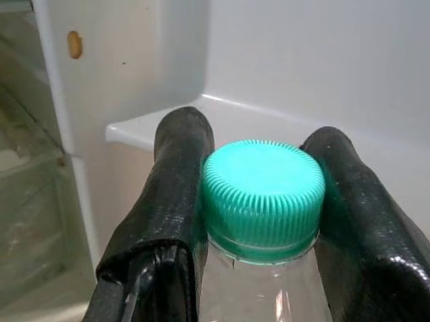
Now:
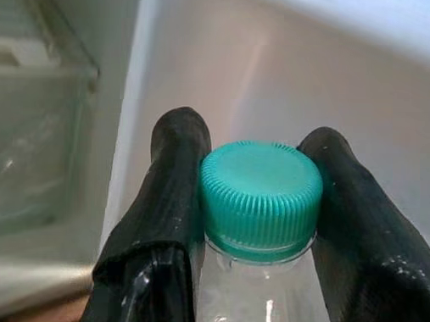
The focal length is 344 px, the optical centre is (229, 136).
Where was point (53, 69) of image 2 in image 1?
[26, 163]
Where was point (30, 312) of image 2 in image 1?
out of view
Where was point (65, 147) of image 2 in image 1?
[55, 213]
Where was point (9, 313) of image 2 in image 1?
out of view
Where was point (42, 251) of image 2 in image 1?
[62, 297]
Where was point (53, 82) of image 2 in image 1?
[28, 172]
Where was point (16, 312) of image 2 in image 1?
out of view
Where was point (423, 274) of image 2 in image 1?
on the gripper
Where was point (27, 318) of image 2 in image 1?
out of view
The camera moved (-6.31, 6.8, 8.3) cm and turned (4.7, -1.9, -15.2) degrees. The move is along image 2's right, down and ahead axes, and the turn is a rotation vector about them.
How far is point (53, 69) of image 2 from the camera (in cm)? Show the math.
In image 1: (26, 163)
Lens distortion: small
Corrected for the turn = (26, 163) rotated by (-4.7, 1.9, 15.2) degrees = (37, 138)
Shift in y = 138 - 69 = 69 px
Pixels from centre = 138 - 136 = 2 px
Depth = (focal length * move down - pixels from centre * move ahead) / shift = (344 * 6.8 - 2 * 8.3) / 69 = (2339.2 - 16.6) / 69 = 2322.6 / 69 = 33.7 cm
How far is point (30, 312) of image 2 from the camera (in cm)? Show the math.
In image 1: out of view, so can't triangulate
Depth by eye ≈ 37.9 cm
